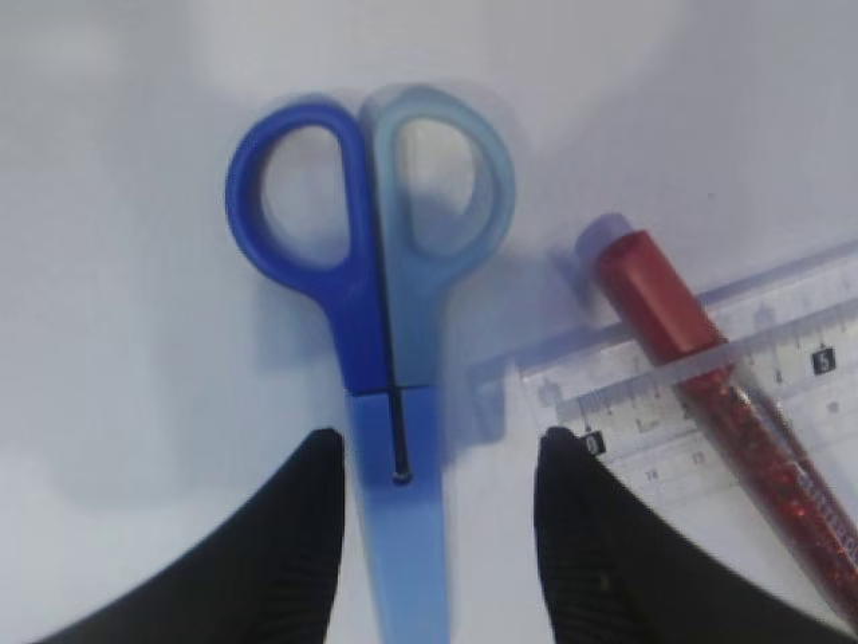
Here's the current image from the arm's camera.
Q: A curtain drawn sideways across the camera's view hides the blue scissors seen at (382, 295) sooner than the ruler seen at (787, 318). Was it drawn from the left or right?
A: Left
Q: Which of the blue scissors seen at (382, 295) or the ruler seen at (787, 318) would a right-to-left scan of the image pass over second?
A: The blue scissors
